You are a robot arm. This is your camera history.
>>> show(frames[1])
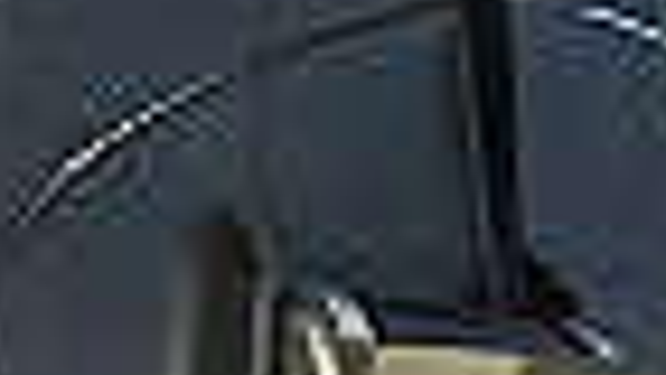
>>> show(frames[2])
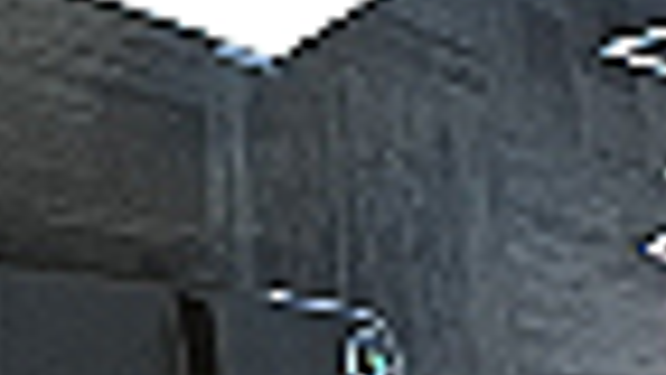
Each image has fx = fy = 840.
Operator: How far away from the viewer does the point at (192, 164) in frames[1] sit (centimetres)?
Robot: 45.4
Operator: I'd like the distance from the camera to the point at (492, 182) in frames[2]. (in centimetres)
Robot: 156.7
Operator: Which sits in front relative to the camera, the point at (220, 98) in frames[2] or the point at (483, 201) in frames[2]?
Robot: point at (220, 98) in frames[2]
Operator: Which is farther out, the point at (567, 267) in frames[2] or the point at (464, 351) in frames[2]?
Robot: point at (567, 267) in frames[2]
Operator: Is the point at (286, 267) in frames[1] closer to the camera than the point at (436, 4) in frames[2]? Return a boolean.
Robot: True
